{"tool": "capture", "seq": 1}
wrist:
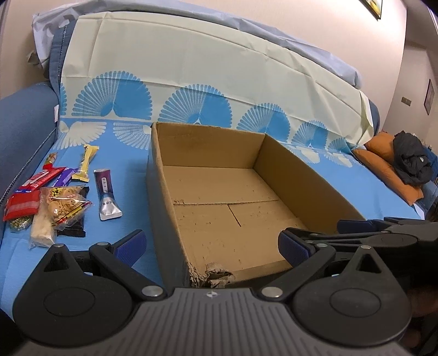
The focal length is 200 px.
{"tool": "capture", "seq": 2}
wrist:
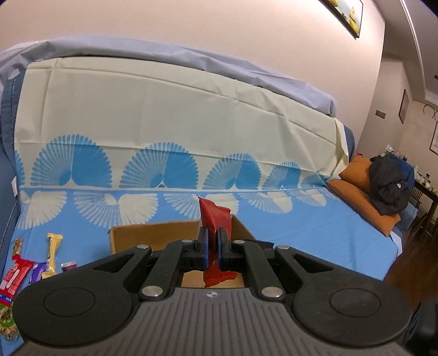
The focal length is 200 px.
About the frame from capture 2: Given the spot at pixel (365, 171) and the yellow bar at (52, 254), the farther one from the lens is the spot at pixel (365, 171).
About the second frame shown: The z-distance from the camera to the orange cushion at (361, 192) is 39.6 inches.
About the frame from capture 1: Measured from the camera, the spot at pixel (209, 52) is 24.0 inches away.
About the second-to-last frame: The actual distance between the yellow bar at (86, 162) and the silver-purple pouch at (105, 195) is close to 4.4 inches.
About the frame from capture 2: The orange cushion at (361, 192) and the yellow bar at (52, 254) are 56.2 inches apart.
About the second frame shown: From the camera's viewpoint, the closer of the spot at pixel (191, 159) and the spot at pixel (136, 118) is the spot at pixel (136, 118).
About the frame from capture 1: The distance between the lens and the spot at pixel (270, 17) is 27.6 inches.
